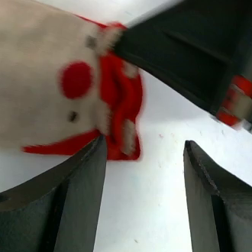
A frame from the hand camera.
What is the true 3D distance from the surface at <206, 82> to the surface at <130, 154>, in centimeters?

Looks like 7.1 centimetres.

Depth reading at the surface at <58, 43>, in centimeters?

15.9 centimetres.

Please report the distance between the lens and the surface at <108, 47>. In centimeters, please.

Close to 17.0 centimetres.

